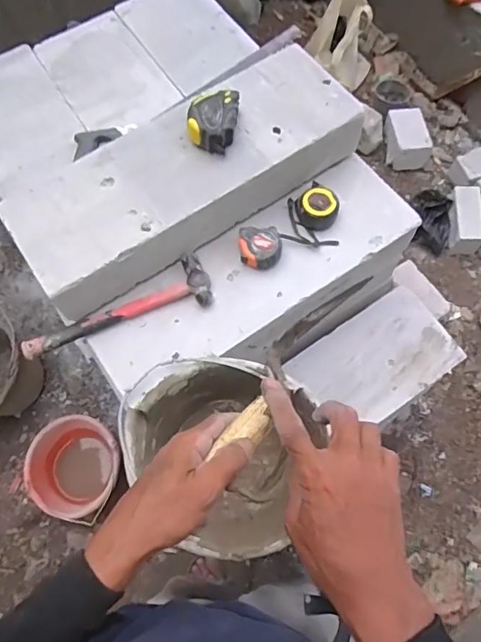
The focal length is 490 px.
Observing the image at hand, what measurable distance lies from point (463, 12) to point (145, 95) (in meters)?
1.071

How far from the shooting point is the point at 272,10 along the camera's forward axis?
68.73 inches

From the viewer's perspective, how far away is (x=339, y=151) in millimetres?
814

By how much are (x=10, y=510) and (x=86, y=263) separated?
0.899 metres

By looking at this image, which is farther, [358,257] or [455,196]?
[455,196]

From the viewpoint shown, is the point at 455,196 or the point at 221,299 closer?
the point at 221,299

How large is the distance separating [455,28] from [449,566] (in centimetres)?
149.7

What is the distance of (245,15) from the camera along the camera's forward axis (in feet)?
4.053

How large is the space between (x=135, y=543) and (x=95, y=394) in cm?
107.0

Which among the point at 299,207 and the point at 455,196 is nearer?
the point at 299,207

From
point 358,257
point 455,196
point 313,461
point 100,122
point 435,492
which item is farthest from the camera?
point 455,196

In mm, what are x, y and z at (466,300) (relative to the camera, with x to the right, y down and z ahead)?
(640, -57, 1398)

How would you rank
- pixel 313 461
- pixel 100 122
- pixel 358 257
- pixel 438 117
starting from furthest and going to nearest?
pixel 438 117 → pixel 100 122 → pixel 358 257 → pixel 313 461

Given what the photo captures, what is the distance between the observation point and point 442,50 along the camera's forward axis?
1.520 metres

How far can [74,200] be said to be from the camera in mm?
727

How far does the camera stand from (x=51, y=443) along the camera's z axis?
1210mm

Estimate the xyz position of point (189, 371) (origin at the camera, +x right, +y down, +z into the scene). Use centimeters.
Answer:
(-7.6, 7.6, 73.5)

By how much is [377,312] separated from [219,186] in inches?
16.41

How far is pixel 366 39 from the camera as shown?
5.446 feet

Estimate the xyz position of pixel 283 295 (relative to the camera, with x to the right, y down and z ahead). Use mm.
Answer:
(68, -41, 781)

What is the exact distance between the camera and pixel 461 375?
1.350 meters

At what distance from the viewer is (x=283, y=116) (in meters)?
0.771

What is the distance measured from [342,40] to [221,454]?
1.544m
